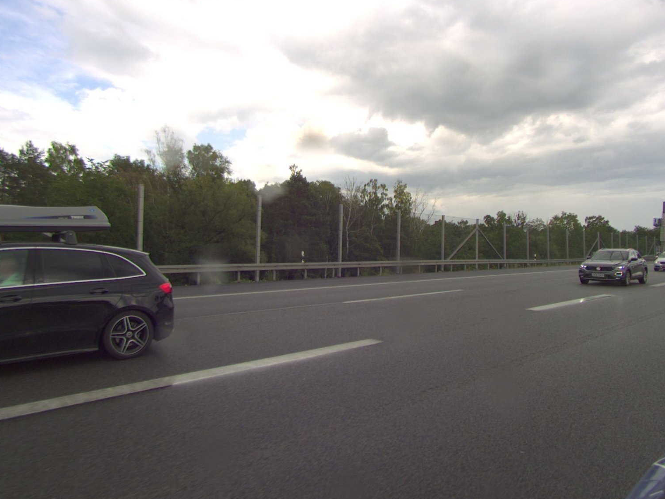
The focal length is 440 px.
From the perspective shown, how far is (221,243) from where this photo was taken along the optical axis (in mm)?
44018

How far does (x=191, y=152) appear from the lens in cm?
4326

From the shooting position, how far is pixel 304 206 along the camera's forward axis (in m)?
57.2

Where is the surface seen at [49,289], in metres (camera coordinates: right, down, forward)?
(-3.41, 0.47, 5.15)

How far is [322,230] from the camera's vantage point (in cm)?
5872

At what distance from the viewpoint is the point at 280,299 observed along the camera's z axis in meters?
12.1

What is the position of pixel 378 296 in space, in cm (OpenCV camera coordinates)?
(136, 135, 1313)

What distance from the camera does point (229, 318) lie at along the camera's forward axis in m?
8.94

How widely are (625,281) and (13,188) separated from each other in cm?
5232

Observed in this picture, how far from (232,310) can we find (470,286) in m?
10.00

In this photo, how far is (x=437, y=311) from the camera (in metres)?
10.1

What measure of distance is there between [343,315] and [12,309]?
19.4 feet

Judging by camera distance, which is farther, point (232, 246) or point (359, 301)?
point (232, 246)

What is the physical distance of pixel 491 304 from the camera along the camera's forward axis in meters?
11.3

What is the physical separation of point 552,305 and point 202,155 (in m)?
48.5

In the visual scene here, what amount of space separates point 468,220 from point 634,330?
30.6 m

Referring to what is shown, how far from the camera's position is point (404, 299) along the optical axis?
41.2 ft

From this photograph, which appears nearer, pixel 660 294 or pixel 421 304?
pixel 421 304

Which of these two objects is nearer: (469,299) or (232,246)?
(469,299)

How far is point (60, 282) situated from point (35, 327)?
562 millimetres

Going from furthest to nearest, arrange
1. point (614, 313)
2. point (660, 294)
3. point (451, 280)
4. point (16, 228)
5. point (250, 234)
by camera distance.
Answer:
point (250, 234) > point (451, 280) > point (660, 294) > point (614, 313) > point (16, 228)

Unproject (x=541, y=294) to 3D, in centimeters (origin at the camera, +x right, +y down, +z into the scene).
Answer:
(666, 136, 1420)

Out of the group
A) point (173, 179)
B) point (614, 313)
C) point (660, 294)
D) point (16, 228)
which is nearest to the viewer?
point (16, 228)
